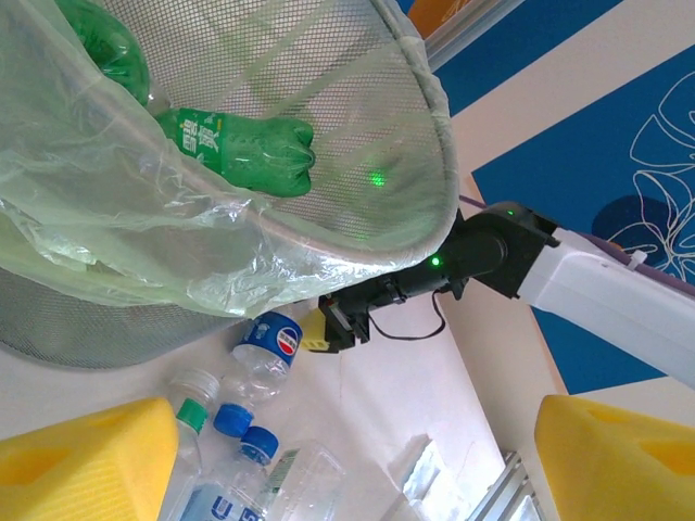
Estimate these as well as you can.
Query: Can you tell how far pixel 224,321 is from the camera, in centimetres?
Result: The depth is 25.1 cm.
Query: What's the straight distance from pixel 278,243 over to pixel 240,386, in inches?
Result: roughly 11.3 in
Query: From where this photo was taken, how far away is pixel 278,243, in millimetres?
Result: About 132 mm from the camera.
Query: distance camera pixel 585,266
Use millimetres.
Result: I'd say 308 mm.
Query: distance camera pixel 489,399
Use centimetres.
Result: Close to 77.9 cm.
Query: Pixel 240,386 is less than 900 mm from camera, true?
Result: Yes
